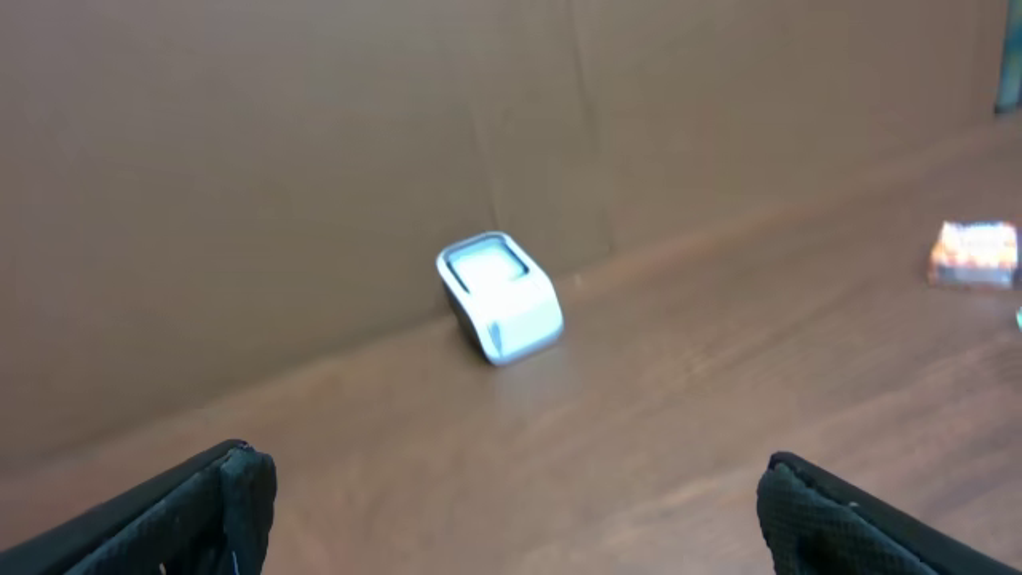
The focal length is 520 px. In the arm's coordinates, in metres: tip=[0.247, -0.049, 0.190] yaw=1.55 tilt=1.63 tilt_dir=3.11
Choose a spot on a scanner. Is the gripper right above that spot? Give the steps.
Scanner: pixel (499, 299)
Going straight down, the gripper lands: below the picture
Error right in the picture ≈ -0.048 m
Error up in the picture ≈ 0.387 m
Picture right, in the arm's axes = (cos(yaw), sin(yaw)) = (cos(1.55), sin(1.55)) = (0.021, 1.000)
Picture up, in the arm's axes = (-sin(yaw), cos(yaw)) = (-1.000, 0.021)
Move = error right · picture right + error up · picture up = -0.048 · (0.021, 1.000) + 0.387 · (-1.000, 0.021) = (-0.388, -0.040) m
Goal = tip + move = (0.247, -0.049) + (-0.388, -0.040) = (-0.141, -0.089) m
Length of the move = √((-0.388)² + (-0.040)²) = 0.390 m
Lined up (within 0.02 m)? 0.390 ≥ 0.02, so no
